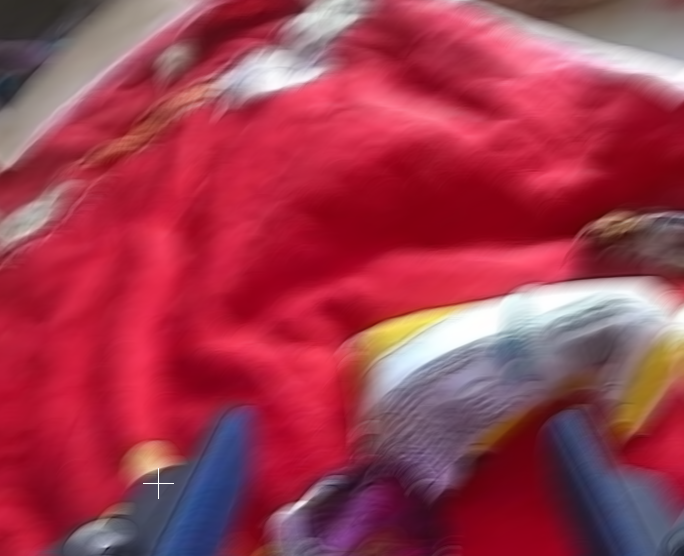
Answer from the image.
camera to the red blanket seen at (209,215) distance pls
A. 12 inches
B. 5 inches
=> A
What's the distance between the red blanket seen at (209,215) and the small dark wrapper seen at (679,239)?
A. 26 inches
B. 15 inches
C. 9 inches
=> C
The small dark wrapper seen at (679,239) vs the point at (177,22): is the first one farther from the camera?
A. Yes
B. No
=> B
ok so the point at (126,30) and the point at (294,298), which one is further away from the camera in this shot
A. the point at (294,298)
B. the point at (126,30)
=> B
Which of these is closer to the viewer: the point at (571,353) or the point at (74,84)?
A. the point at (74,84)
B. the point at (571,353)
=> B
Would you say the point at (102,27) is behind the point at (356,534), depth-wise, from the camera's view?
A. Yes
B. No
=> A
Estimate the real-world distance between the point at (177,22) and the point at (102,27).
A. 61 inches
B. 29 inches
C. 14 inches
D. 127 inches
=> B
